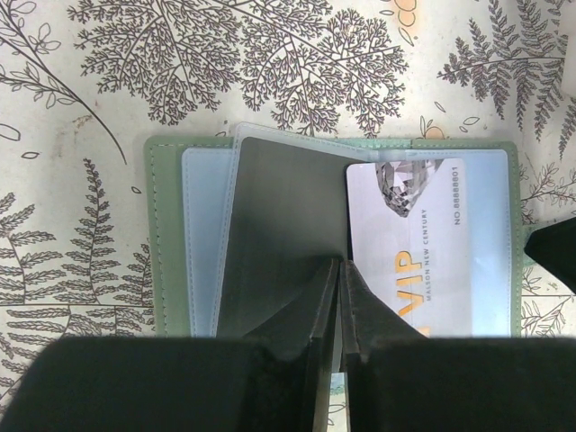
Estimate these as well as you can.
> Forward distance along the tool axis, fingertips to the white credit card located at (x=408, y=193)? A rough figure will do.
about 1 in
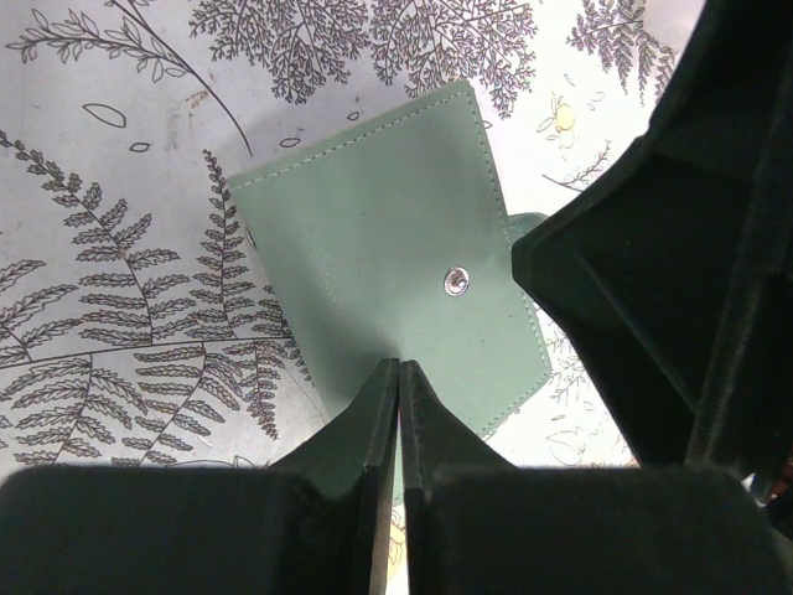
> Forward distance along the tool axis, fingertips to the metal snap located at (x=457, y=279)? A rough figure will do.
about 1 in
